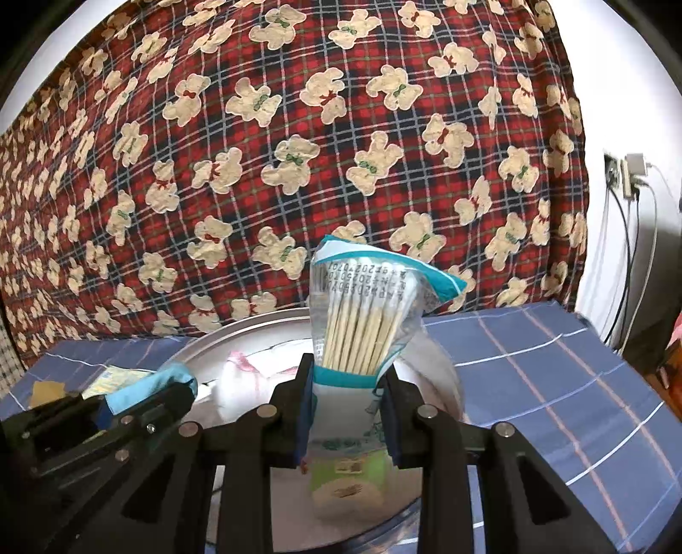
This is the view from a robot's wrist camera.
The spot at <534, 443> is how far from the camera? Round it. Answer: Depth: 15 cm.
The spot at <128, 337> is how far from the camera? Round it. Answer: Depth: 38 cm.
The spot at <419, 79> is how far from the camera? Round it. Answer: Depth: 25 cm.
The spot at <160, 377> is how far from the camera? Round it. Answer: Depth: 11 cm.
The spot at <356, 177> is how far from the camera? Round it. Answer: Depth: 31 cm.
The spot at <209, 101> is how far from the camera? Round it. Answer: Depth: 23 cm.
